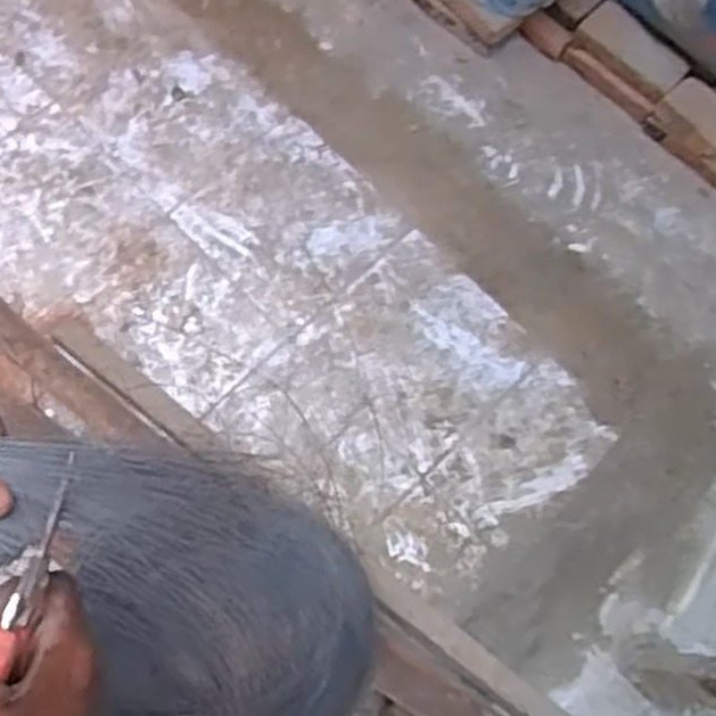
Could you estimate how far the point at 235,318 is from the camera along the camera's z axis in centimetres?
142.7

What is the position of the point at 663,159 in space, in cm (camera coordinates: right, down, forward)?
(50.4, -33.6, 157.0)

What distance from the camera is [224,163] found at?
58.42 inches

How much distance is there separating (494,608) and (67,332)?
0.756m

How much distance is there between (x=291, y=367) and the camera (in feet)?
4.672

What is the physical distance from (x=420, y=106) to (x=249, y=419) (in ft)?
2.034

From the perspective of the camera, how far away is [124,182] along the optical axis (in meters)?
1.439

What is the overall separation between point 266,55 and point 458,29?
0.338 metres

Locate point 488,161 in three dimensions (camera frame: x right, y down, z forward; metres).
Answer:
(0.216, -0.335, 1.543)

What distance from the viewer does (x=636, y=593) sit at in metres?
1.382

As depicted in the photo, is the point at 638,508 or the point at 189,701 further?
the point at 638,508

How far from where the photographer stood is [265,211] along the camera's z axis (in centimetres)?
146.8

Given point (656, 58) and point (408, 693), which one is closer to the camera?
point (408, 693)

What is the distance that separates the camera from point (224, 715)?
112.1 centimetres

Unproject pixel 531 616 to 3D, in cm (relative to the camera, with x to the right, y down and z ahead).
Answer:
(24.0, 36.6, 136.3)

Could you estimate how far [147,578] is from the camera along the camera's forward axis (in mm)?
1068

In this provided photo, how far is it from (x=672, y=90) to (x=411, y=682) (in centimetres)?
101.2

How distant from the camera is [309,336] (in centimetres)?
143.7

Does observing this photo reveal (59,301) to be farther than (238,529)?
Yes

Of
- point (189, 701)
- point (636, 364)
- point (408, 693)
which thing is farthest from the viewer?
point (636, 364)

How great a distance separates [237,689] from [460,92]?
1.028 metres

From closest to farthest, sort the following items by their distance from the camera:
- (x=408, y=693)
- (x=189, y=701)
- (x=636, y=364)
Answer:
(x=189, y=701) → (x=408, y=693) → (x=636, y=364)

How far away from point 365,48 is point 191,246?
0.480 m
